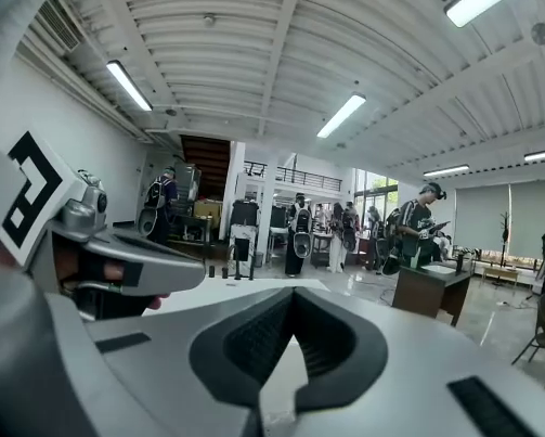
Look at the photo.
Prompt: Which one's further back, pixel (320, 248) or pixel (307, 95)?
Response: Pixel (320, 248)

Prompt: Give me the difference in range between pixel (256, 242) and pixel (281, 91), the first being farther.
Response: 1.41 metres

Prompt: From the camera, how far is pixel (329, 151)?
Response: 3.52 metres

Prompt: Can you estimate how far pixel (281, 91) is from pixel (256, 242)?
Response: 2.73 metres

